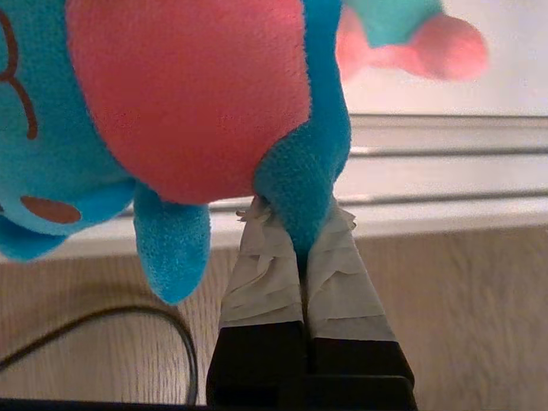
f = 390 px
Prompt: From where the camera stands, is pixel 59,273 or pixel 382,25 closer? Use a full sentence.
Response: Of the two, pixel 59,273 and pixel 382,25, the one nearest the camera is pixel 382,25.

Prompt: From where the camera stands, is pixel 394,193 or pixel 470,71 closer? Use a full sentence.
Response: Of the two, pixel 394,193 and pixel 470,71, the one nearest the camera is pixel 470,71.

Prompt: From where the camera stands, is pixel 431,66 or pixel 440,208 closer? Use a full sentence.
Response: Of the two, pixel 431,66 and pixel 440,208, the one nearest the camera is pixel 431,66.

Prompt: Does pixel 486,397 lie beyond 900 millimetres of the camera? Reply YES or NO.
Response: NO.

